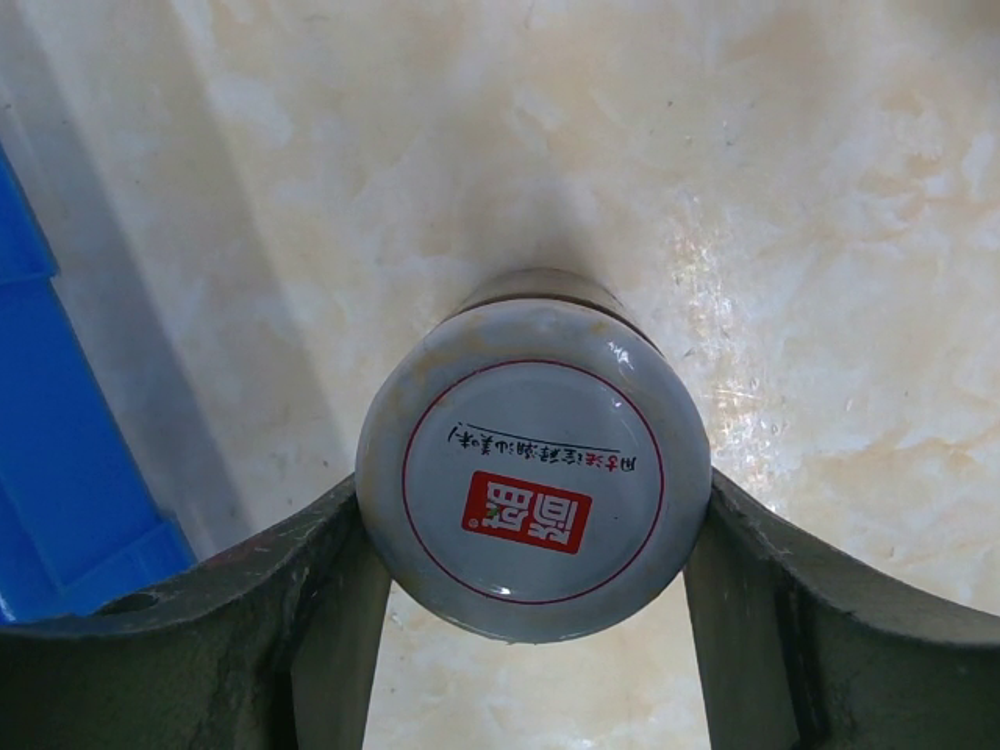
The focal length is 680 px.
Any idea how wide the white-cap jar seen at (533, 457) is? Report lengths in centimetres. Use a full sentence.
Side to side, the width of the white-cap jar seen at (533, 457) is about 6.0 centimetres.

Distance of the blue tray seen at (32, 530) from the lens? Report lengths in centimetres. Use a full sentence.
Measured from the camera, the blue tray seen at (32, 530) is 15.8 centimetres away.

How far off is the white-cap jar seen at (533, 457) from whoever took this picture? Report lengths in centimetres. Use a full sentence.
Along the camera's viewing axis, the white-cap jar seen at (533, 457) is 11.3 centimetres out.

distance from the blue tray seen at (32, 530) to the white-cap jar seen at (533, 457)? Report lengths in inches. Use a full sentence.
The distance from the blue tray seen at (32, 530) to the white-cap jar seen at (533, 457) is 5.1 inches.

